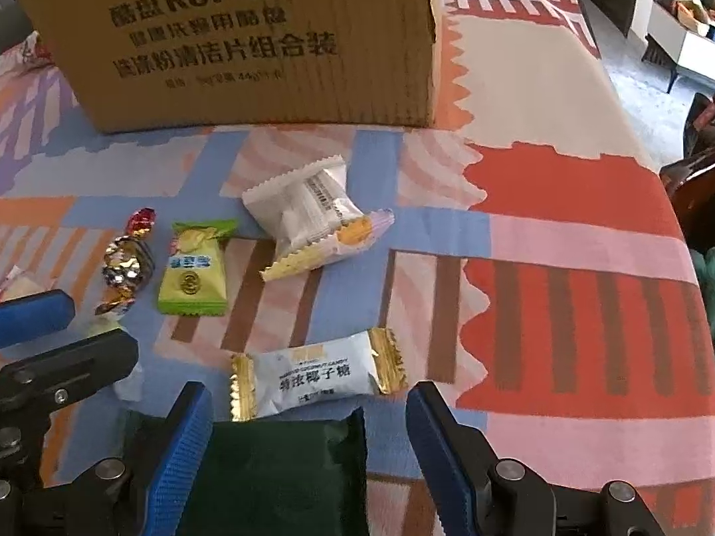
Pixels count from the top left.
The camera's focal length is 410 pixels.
The maximum extent of the gold-edged foil packet near column 268, row 383 is roughly 0.058 m.
Edge to edge, the gold-edged foil packet near column 268, row 383 spans 0.019 m.
In camera coordinates, the dark green packet near column 278, row 491 has a depth of 0.110 m.
Measured from the camera, the gold-edged foil packet near column 268, row 383 is 0.131 m away.
